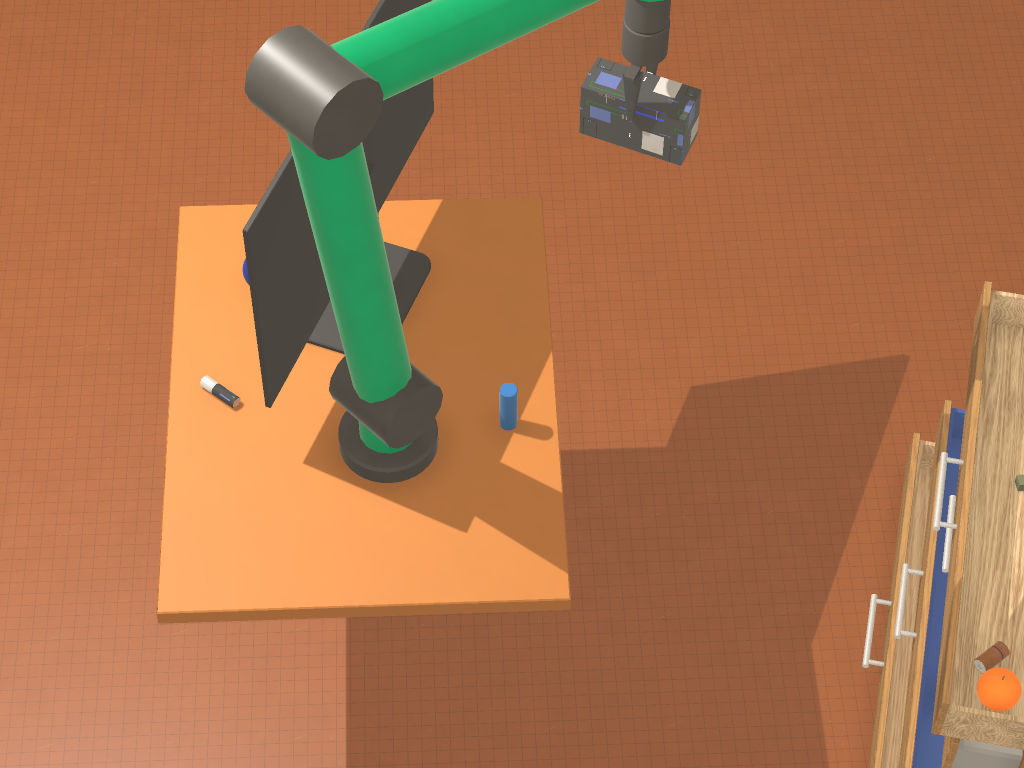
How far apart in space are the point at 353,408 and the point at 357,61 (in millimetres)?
679

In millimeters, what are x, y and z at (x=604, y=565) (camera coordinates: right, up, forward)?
(164, -323, 3987)

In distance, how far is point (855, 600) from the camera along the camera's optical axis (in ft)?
12.956

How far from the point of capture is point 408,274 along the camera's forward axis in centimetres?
342.4

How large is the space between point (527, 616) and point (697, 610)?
0.299 meters

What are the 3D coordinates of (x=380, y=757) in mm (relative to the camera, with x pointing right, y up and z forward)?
(-220, -625, 3755)

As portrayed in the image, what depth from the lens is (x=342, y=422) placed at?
10.579 feet

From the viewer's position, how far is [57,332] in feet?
14.071

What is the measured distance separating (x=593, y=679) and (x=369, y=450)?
2.772ft

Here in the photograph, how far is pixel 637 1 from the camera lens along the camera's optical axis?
299.1 centimetres

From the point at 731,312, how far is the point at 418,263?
41.90 inches

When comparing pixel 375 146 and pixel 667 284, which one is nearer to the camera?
pixel 375 146

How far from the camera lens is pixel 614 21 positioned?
4.813 m

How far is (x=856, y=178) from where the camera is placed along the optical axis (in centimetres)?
454.9

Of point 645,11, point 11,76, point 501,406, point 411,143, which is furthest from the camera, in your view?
point 11,76

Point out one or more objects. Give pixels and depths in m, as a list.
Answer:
- battery (220, 391): 3.277 m
- cylinder (508, 406): 3.213 m

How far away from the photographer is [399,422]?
3098 millimetres

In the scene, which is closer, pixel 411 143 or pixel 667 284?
pixel 411 143
